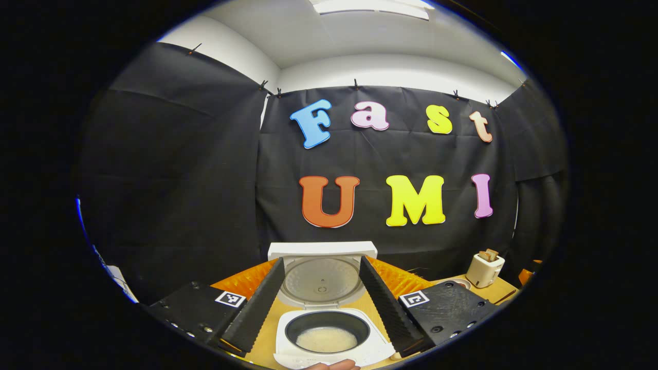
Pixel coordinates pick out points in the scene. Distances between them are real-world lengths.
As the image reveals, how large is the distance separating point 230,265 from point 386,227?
0.834 metres

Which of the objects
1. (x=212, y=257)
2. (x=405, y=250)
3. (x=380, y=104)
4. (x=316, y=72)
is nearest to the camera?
(x=212, y=257)

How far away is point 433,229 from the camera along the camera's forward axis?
2.377 feet

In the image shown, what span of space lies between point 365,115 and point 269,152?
0.614 m

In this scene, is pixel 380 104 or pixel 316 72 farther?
pixel 316 72

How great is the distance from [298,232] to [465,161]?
1.089 meters

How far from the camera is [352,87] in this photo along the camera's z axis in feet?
2.960

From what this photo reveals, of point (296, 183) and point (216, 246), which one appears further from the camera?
point (296, 183)

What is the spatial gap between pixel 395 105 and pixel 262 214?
1.073 metres

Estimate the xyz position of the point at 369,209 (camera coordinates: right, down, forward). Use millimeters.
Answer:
(204, 126, 799)

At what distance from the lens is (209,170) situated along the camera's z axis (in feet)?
1.994

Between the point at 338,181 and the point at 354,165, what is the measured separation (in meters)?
0.127

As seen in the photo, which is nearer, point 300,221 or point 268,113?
point 300,221

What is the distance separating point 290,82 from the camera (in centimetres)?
118.6

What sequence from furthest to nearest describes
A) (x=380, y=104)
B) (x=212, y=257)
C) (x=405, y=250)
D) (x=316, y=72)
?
(x=316, y=72), (x=380, y=104), (x=405, y=250), (x=212, y=257)

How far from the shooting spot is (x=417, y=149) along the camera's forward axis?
0.803 meters

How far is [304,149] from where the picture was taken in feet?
2.935

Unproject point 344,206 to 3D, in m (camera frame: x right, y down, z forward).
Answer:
(0.077, 0.105, 0.812)

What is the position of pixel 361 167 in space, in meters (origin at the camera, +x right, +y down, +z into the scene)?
(0.170, -0.120, 0.842)

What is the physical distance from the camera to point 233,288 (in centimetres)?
7.1

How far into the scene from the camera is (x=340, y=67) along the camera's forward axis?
1.118 m

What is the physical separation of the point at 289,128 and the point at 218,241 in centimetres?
81.2

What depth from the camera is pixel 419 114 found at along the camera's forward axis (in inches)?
31.76
